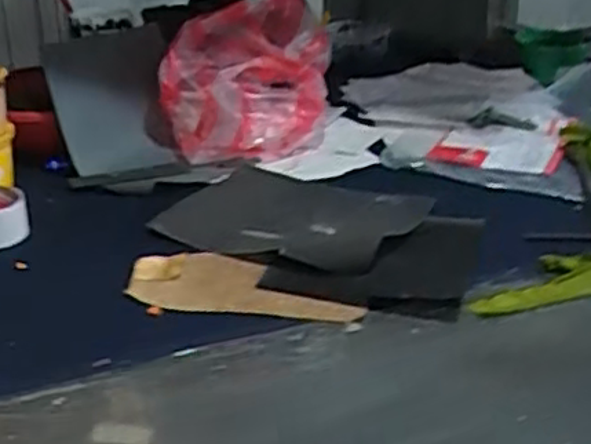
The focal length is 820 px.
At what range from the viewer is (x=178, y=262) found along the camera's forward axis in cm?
90.0

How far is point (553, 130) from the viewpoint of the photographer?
125.8 centimetres

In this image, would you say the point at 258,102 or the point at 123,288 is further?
the point at 258,102

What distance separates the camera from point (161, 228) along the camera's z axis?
38.32 inches

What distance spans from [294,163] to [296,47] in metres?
0.17

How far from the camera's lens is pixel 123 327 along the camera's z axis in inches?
31.25

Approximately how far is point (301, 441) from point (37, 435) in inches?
8.41

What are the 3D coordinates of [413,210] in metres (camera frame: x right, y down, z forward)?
(0.143, -0.014, 1.014)

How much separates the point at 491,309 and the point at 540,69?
2.535 feet

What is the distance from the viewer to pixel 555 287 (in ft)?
2.82

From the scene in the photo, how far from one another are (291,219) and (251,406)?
0.34 meters

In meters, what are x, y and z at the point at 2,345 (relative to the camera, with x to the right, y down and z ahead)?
(-0.281, 0.119, 0.773)

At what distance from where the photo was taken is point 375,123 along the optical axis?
4.292 feet

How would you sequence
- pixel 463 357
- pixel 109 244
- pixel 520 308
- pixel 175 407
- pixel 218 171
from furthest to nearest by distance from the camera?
pixel 218 171 → pixel 109 244 → pixel 520 308 → pixel 463 357 → pixel 175 407

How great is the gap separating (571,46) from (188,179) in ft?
2.55

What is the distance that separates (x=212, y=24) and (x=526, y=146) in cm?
47.9

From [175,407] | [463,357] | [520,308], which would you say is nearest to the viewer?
[175,407]

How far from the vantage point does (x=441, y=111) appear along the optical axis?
1395mm

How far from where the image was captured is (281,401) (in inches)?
27.22

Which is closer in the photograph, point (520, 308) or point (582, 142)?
point (520, 308)

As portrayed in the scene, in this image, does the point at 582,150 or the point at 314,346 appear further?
the point at 582,150

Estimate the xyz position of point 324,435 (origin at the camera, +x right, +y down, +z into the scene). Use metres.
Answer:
(0.022, 0.167, 0.652)

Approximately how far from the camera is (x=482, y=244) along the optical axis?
94.0 centimetres
